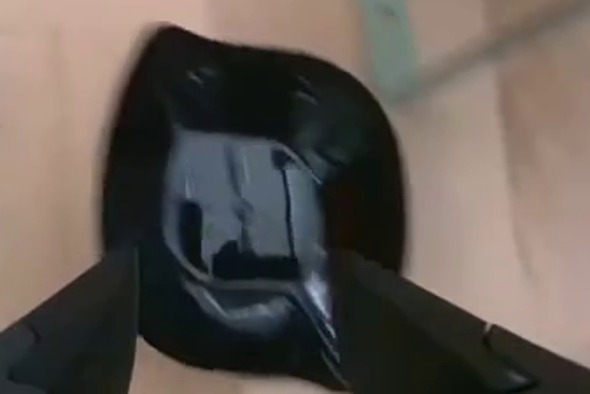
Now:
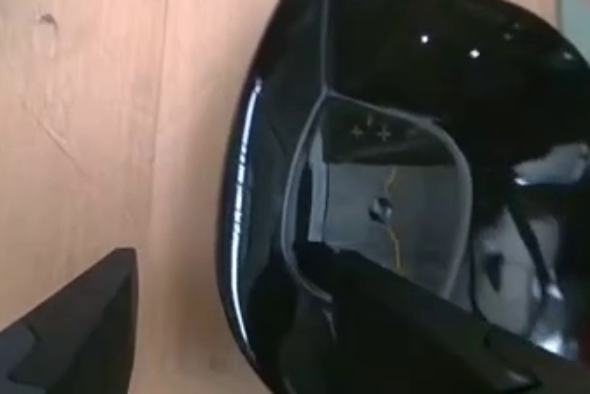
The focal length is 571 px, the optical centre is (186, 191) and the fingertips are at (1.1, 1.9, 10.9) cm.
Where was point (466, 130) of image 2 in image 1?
[295, 140]
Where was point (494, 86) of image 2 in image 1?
[305, 109]
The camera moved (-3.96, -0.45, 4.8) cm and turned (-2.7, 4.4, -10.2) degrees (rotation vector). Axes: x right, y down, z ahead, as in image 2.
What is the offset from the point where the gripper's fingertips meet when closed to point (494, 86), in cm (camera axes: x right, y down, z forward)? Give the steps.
In image 1: (305, 109)
Lens distortion: small
Without the rotation = (305, 109) rotated by (2.7, -4.4, 10.2) degrees = (276, 101)
Parallax in x = 276 − 494 = -218 px
Pixels from centre = 276 − 186 = 90 px
Depth = (focal length × move right − pixels from centre × move ahead) ÷ parallax = (571 × (-3.96) − 90 × 4.8) ÷ (-218) = (-2261.16 − 432) ÷ (-218) = -2693.16 ÷ (-218) = 12.4 cm
Right of the camera = (x − centre x) × depth ÷ focal length = (494 − 186) × 12.4 ÷ 571 = 6.7 cm
Down from the camera = (y − centre y) × depth ÷ focal length = (86 − 191) × 12.4 ÷ 571 = -2.3 cm
Offset = (right, down, depth) − fingertips = (6.7, -2.3, 12.4) − (1.1, 1.9, 10.9) = (5.6, -4.2, 1.5) cm
Would the fingertips close on that exact spot? no
